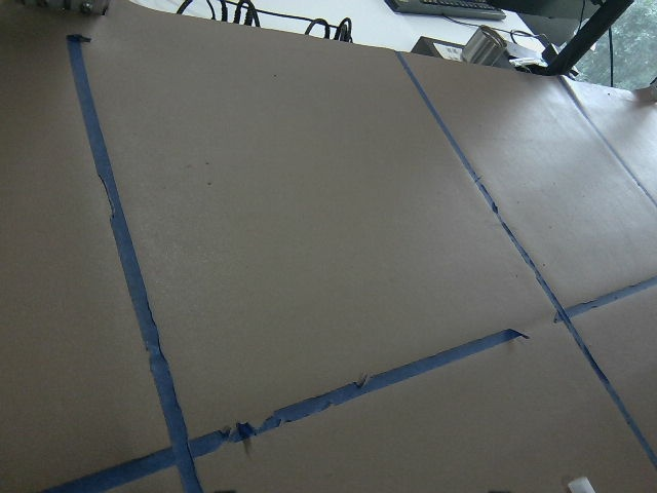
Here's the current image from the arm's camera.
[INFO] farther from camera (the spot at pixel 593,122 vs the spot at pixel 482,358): the spot at pixel 593,122
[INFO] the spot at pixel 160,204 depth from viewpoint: 34.8 centimeters
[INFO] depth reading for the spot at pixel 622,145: 84.0 centimeters
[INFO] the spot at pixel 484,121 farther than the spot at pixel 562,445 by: 25.7 centimeters
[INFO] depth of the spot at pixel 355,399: 33.2 centimeters
